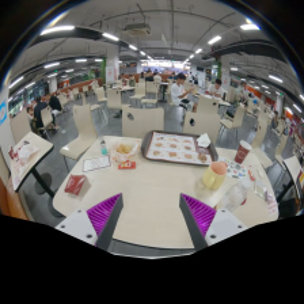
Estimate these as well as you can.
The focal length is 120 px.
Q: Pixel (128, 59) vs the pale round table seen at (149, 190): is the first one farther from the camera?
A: Yes.
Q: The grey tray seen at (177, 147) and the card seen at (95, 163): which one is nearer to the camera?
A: The card.
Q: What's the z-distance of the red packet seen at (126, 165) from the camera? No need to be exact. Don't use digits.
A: Fifty-seven centimetres.
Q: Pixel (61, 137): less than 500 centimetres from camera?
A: Yes.
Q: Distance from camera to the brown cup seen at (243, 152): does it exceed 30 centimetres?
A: Yes.
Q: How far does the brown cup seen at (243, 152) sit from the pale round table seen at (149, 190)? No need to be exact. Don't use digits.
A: Fifty-six centimetres.
